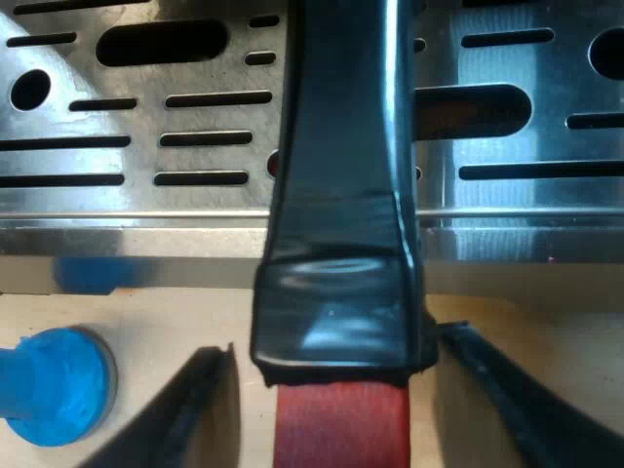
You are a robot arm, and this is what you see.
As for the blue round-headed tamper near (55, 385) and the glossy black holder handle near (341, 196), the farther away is the blue round-headed tamper.
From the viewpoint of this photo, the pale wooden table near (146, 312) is 11 in away.
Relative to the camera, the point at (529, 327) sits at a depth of 9 in.
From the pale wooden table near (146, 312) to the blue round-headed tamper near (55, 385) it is 2 in.
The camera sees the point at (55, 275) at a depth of 10 in.
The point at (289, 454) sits 4 in from the camera.
